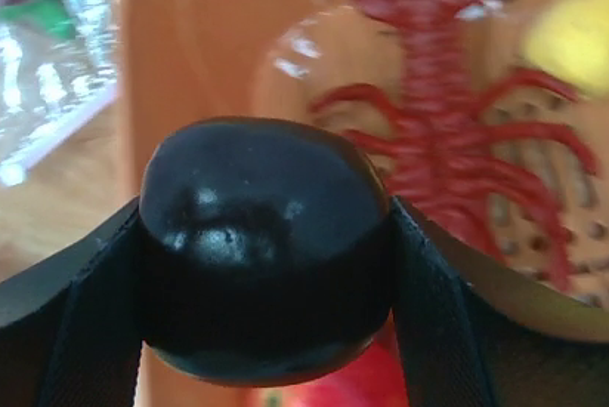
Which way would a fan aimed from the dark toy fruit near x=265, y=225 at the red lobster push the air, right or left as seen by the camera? right
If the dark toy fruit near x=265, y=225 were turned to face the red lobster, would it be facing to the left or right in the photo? right
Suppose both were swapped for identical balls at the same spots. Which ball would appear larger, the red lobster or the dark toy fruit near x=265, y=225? the dark toy fruit
